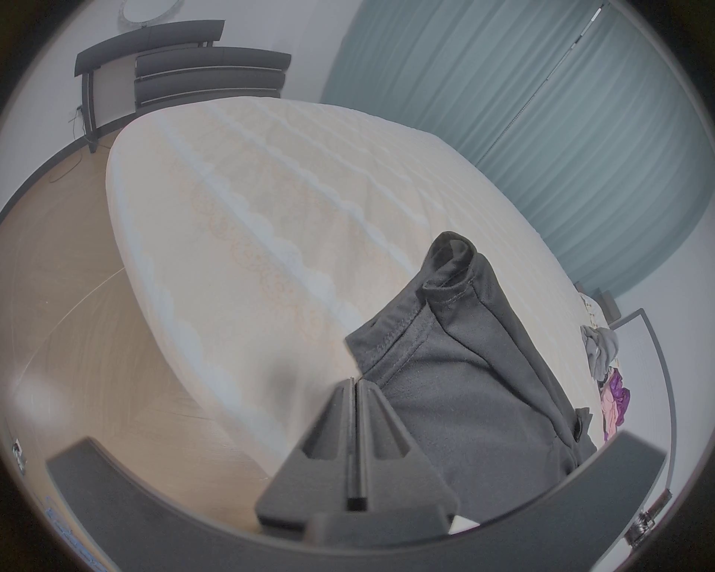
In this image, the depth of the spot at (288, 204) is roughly fourteen centimetres.
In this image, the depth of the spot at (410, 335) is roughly twelve centimetres.
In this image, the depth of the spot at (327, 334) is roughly ten centimetres.
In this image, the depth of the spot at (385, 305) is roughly thirteen centimetres.
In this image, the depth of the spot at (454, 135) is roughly one hundred thirteen centimetres.
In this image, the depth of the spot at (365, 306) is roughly twelve centimetres.
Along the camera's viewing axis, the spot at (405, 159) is thirty-three centimetres out.
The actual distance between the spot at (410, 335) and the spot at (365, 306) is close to four centimetres.
